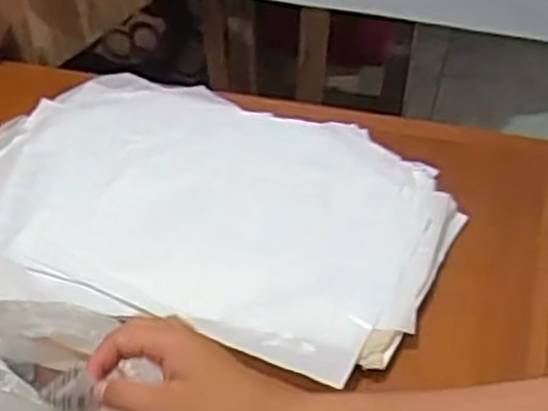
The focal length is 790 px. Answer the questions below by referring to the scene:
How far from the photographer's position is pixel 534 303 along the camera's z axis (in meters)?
0.857

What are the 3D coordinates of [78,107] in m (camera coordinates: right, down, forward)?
(-0.232, -0.112, 0.923)

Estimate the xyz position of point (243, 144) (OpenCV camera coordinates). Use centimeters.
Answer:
(-3.8, -6.4, 88.6)

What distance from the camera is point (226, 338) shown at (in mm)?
690

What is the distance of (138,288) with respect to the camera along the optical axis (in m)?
0.726

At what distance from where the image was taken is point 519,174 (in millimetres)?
894

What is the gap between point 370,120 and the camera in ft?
3.038

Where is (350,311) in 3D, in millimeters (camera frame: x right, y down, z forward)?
(64, 95, 707)

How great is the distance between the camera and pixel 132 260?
0.753 metres

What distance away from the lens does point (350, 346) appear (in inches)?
26.84

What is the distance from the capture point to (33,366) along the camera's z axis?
2.168 feet

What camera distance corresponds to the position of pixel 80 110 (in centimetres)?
92.0
